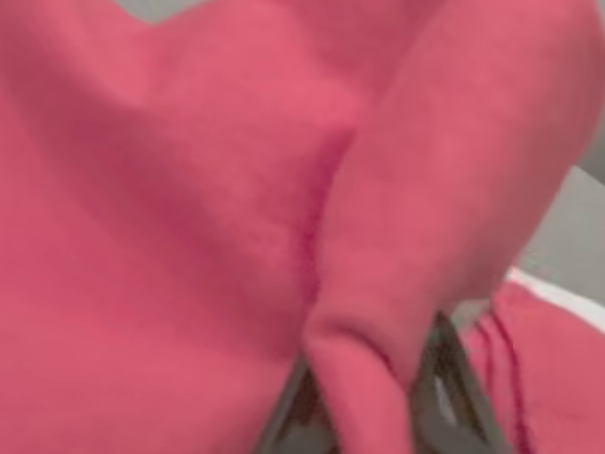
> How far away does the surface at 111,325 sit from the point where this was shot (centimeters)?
11.2 centimeters.
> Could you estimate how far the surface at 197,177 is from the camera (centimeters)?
Looks like 11.3 centimeters.
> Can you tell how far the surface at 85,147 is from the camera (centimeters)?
Roughly 11.9 centimeters from the viewpoint.
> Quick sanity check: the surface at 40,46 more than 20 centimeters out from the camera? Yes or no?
no
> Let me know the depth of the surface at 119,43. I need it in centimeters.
Approximately 13.0 centimeters.
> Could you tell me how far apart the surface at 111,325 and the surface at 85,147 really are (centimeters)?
Around 2.9 centimeters.
